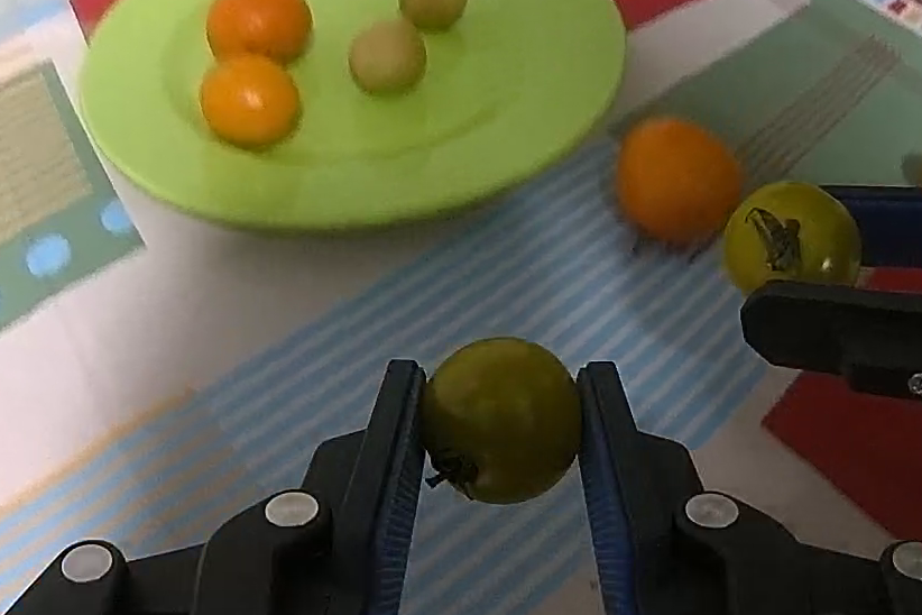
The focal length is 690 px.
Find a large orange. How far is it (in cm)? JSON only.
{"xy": [256, 14], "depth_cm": 23.5}
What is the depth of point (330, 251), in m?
0.205
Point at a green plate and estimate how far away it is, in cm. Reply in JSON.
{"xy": [523, 74], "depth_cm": 25.7}
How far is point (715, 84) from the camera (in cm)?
27.9
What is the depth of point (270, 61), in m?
0.243
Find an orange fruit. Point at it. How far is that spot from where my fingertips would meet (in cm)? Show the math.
Where the fingertips would meet: at (499, 386), depth ≈ 13.1 cm
Orange fruit: at (679, 181), depth ≈ 19.5 cm
Forward = object depth − fingertip depth = 19.5 − 13.1 = 6.4 cm
Right of the fingertips ≈ 5.2 cm
Down from the fingertips ≈ -4.2 cm
Distance = √(forward² + right² + down²) = √(6.4² + 5.2² + (-4.2)²) = 9.3 cm
